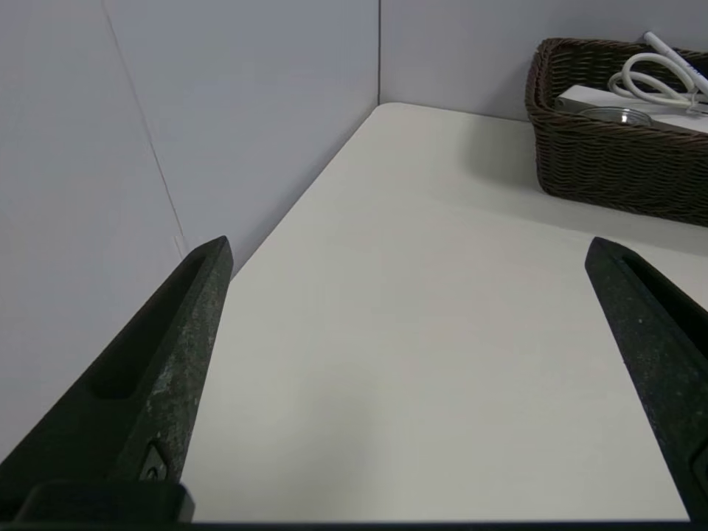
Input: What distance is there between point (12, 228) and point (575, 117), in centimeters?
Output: 39.4 centimeters
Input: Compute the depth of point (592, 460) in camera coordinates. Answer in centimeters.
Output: 28.2 centimeters
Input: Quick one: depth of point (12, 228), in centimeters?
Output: 22.9 centimeters
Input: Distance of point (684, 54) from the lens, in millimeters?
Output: 480 millimeters
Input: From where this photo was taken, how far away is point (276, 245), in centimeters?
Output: 43.4 centimeters
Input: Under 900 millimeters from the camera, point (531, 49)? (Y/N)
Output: Y
